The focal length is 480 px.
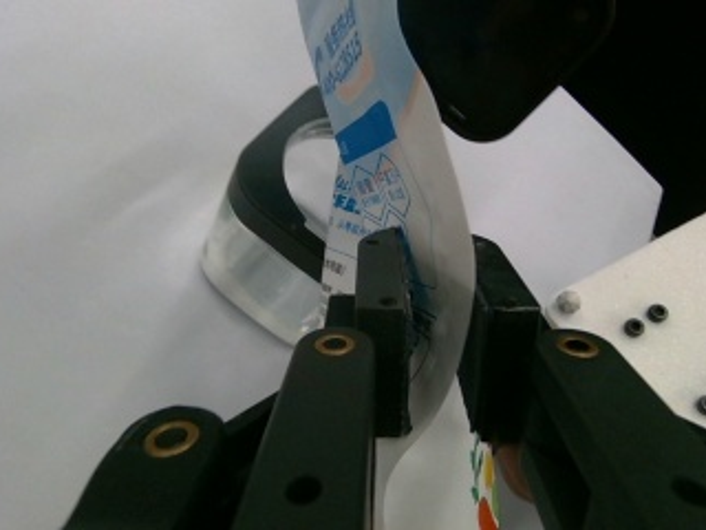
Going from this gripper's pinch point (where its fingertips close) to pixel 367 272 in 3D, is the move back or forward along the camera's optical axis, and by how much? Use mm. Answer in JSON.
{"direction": "back", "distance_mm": 23}

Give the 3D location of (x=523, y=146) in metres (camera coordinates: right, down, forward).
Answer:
(0.135, -0.093, 0.372)

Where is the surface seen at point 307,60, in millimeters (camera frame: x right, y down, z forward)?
(-29, -131, 309)

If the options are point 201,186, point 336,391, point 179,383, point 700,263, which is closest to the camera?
point 336,391

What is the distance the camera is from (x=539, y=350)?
7.2 cm

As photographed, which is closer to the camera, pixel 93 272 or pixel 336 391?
pixel 336 391

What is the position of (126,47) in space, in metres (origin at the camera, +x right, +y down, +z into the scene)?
(-0.118, -0.114, 0.255)

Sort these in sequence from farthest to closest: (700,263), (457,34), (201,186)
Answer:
(201,186), (457,34), (700,263)

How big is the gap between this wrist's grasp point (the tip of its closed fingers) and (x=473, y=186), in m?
0.232

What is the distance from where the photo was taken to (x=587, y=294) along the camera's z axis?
114mm

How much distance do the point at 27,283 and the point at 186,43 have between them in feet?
0.520

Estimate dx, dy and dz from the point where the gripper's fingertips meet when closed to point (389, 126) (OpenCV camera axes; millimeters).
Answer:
(-8, -30, -15)

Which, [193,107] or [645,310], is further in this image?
[193,107]

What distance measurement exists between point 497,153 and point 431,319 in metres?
0.289

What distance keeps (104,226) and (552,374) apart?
0.667ft

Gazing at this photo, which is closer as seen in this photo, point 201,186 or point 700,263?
point 700,263

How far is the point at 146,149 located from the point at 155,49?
6.5 centimetres

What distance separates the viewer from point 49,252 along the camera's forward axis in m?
0.200

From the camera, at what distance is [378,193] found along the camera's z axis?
107 mm

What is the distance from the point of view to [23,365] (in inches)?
7.14

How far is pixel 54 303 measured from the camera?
0.193 meters

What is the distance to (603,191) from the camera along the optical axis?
396mm

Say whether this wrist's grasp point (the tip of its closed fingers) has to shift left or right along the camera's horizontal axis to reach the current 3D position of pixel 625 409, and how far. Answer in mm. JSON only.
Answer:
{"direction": "right", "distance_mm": 19}

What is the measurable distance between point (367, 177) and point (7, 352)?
157mm

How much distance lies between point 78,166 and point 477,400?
210mm

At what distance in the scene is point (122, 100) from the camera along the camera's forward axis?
0.242 m

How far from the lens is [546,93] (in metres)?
0.176
